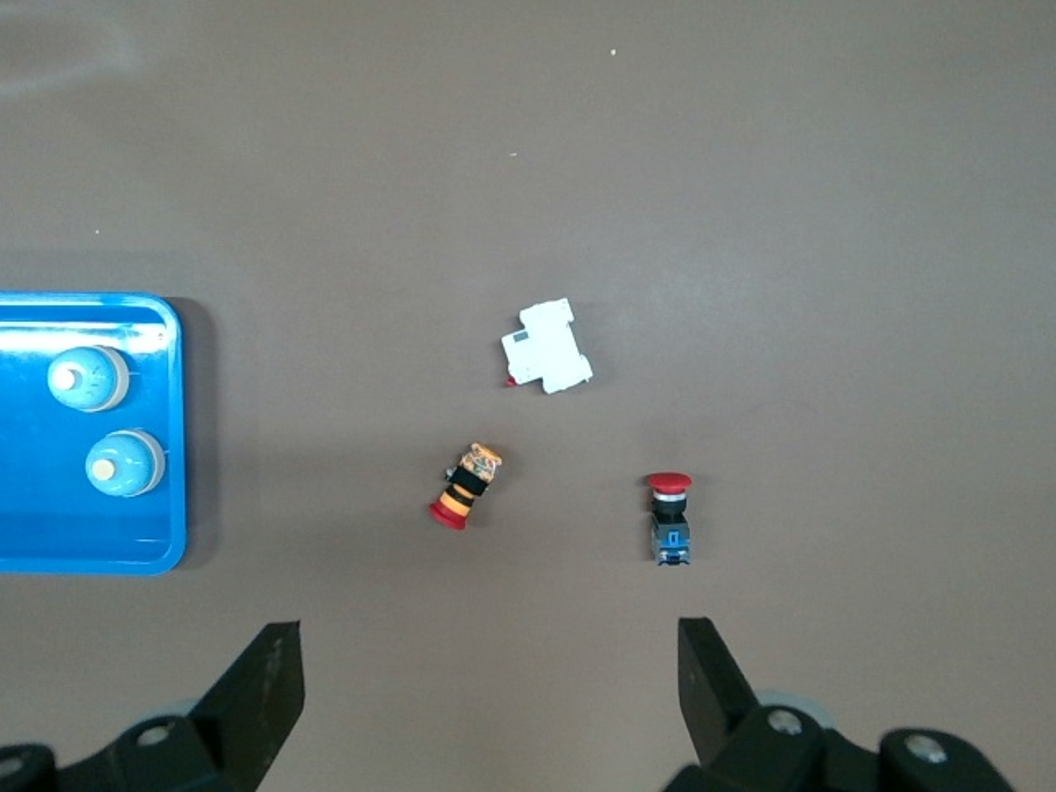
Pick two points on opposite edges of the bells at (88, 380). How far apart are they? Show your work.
True size ≈ 6.0 cm
Edges: (88, 347), (88, 411)
Apparent size = 411 − 347 = 64 px
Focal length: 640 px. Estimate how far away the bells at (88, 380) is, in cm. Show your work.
Distance = focal length × true size / apparent size = 640 × 6.0 / 64 = 60.0 cm
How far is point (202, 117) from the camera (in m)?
0.596
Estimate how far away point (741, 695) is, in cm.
11.5
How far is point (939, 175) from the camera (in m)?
0.569
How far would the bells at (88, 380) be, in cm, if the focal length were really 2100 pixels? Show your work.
Distance = focal length × true size / apparent size = 2100 × 6.0 / 64 = 196.9 cm
